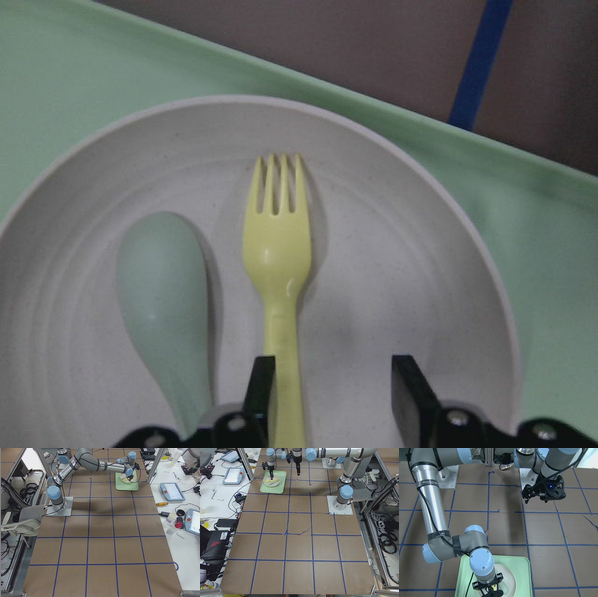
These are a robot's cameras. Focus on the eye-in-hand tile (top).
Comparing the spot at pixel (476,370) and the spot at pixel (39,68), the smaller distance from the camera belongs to the spot at pixel (476,370).
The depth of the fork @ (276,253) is 16 cm.
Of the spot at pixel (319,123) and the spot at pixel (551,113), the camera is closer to the spot at pixel (319,123).
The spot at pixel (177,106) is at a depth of 15 cm.
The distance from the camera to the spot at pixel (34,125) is 19 cm.
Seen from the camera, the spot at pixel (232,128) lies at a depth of 16 cm.
